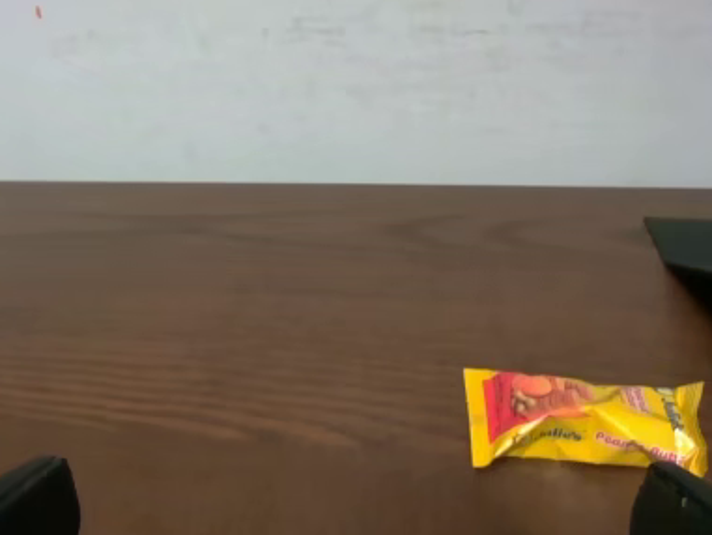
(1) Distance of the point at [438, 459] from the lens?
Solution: 12.4 in.
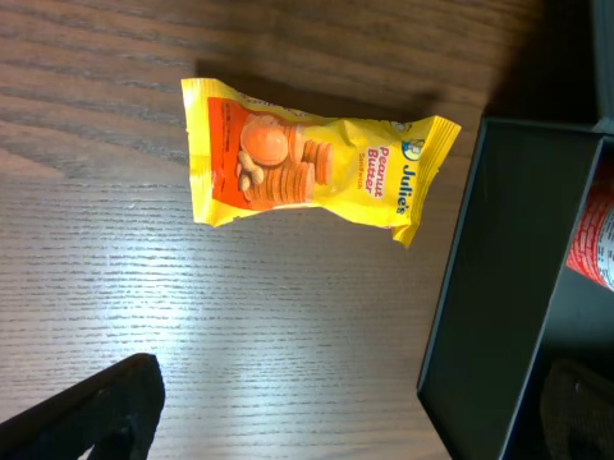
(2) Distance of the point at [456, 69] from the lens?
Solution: 8.2 in.
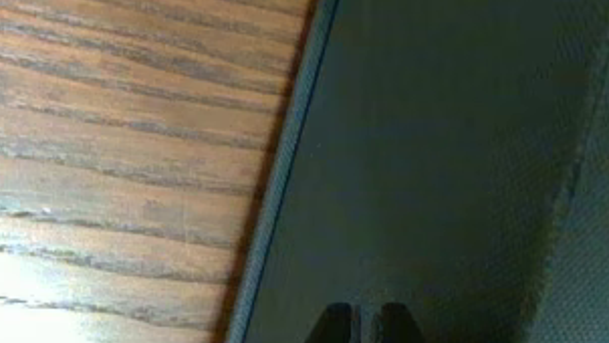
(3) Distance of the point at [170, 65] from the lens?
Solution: 5.8 in.
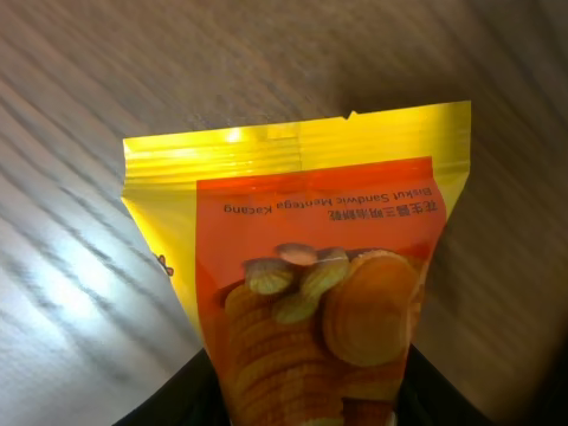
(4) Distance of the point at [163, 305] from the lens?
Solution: 6.4 in.
